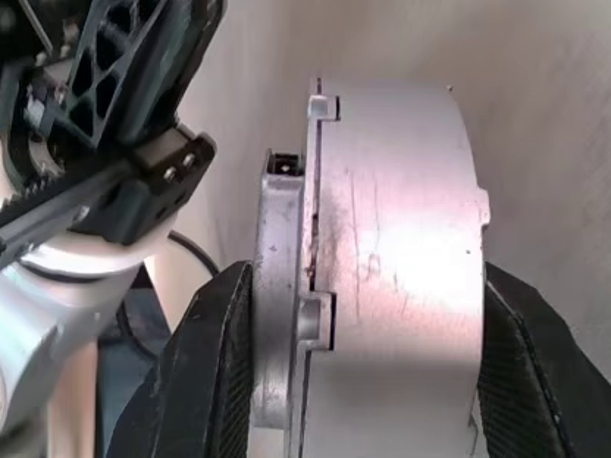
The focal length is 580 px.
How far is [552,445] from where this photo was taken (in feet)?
0.22

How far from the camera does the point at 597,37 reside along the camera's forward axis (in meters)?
0.12

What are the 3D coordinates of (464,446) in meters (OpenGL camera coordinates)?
(0.023, -0.031, -0.086)

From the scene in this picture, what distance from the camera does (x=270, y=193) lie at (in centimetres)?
9.5

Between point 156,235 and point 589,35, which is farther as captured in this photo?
point 156,235

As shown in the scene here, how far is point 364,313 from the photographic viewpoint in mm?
80

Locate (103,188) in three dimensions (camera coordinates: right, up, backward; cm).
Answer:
(-5.2, 1.0, -14.7)

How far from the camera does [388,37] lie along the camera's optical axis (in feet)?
0.59

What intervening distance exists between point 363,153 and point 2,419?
0.20 m

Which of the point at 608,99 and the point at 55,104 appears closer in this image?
the point at 608,99

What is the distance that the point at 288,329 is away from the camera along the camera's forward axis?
0.305 ft

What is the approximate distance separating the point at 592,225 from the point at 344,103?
0.06m

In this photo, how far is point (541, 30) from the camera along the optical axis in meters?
0.13

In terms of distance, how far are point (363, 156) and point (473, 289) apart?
1.00 inches

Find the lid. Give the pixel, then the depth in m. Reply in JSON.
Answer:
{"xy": [279, 344], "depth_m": 0.094}

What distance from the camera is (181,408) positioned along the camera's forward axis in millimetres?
68

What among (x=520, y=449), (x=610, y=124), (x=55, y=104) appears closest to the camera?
(x=520, y=449)

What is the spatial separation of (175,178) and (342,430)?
0.313 feet
